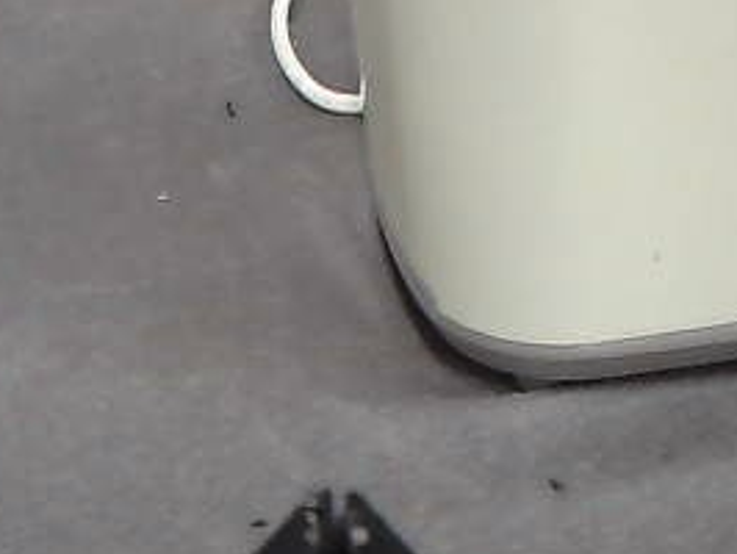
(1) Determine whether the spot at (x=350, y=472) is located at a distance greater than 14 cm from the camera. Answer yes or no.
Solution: yes
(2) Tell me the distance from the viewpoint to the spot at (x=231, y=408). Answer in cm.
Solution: 35.3 cm or so.
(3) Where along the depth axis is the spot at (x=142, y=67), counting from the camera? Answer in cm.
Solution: About 57.0 cm from the camera.
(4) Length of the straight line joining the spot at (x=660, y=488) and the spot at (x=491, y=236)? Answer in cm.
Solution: Roughly 7.3 cm in a straight line.
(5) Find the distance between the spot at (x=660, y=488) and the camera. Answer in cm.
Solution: Its depth is about 30.6 cm.
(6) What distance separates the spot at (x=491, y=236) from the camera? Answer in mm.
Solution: Its depth is about 306 mm.
